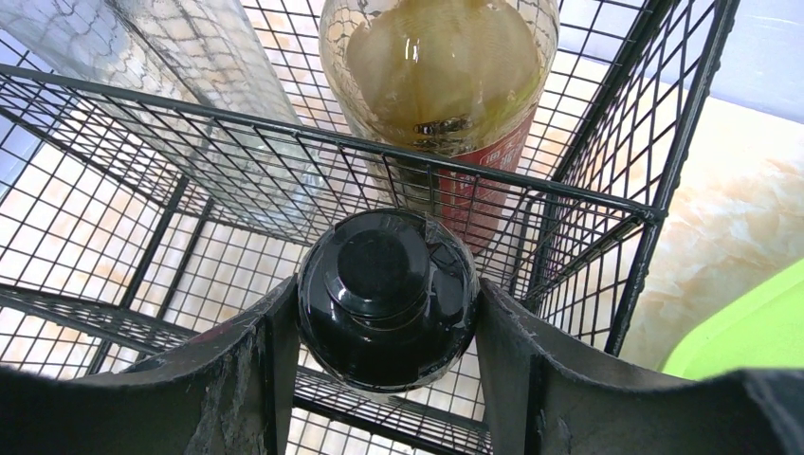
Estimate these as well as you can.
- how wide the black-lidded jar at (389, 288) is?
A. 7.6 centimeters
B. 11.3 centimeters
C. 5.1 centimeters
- C
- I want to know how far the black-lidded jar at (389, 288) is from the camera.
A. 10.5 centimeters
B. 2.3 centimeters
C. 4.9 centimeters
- A
